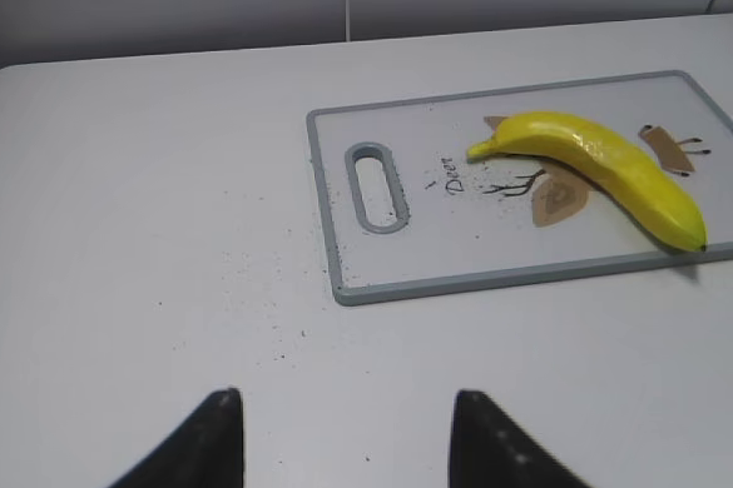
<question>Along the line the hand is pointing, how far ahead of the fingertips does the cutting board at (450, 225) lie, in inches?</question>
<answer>13.8 in</answer>
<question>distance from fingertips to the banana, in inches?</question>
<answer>16.4 in</answer>
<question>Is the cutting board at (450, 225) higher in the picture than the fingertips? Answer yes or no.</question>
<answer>yes</answer>
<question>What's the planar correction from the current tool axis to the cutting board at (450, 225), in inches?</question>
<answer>right by 3.3 in, down by 2.3 in</answer>
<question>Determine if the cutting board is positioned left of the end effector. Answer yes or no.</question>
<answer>no</answer>
